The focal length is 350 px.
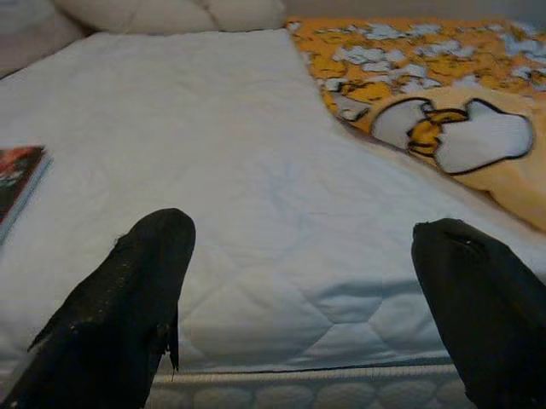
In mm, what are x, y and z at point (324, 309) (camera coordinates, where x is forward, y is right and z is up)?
(348, 48, -103)

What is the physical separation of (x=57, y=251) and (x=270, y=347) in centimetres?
25.4

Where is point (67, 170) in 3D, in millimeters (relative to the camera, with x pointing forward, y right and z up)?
(501, -302, 52)

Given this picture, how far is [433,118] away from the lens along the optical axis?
19.05 inches

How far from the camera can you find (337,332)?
0.353m

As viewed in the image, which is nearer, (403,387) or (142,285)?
(142,285)

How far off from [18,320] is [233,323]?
8.26 inches

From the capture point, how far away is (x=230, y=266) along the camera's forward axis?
368 millimetres

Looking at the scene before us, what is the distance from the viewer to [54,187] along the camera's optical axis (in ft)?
1.543

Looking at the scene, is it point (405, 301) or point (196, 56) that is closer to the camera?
point (405, 301)

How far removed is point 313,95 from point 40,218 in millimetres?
536

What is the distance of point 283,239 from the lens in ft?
1.301

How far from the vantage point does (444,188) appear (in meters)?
0.464

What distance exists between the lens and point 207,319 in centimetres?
34.4

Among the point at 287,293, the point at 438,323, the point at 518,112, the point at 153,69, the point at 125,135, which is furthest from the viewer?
the point at 153,69

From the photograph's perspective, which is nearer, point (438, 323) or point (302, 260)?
point (438, 323)

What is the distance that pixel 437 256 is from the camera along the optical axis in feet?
0.290

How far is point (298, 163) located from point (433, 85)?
1.408ft

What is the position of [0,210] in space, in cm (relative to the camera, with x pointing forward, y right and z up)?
(41.8, -33.3, -0.4)

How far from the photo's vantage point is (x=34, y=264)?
0.369m

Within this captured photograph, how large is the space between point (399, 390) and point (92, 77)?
0.879 metres

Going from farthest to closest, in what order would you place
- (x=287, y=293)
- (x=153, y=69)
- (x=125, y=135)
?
1. (x=153, y=69)
2. (x=125, y=135)
3. (x=287, y=293)

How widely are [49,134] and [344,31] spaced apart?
0.939 meters
